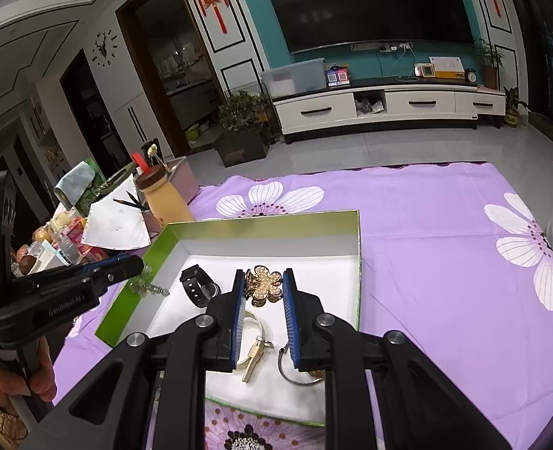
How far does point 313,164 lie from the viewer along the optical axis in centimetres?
146.2

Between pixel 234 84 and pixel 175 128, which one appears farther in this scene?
pixel 175 128

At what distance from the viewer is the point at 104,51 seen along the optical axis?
156.3 centimetres

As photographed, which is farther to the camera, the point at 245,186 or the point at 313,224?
the point at 245,186

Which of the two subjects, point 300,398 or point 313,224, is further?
point 313,224

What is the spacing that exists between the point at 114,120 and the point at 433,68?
11.775 feet

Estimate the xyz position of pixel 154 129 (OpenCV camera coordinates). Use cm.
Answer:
(-142.5, -111.9, 229.0)

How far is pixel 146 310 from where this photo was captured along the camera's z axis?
274 mm

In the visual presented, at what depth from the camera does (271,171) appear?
1.541m

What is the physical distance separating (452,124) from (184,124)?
10.323ft

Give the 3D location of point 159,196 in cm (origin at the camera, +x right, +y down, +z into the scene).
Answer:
(-21.0, -5.1, 37.6)

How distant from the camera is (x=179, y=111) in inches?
106.53

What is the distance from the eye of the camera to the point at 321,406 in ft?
0.522

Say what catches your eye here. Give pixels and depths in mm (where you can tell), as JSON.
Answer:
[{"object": "black watch", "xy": [197, 285], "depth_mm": 239}, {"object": "gold flower brooch", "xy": [265, 287], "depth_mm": 127}, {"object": "gold clasp", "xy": [256, 349], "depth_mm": 204}, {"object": "green beads", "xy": [149, 289]}]

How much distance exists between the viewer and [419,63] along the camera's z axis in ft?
4.187

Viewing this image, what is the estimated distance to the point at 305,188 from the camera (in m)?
0.434

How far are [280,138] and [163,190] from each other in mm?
1686

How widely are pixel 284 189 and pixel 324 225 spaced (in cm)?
20.9
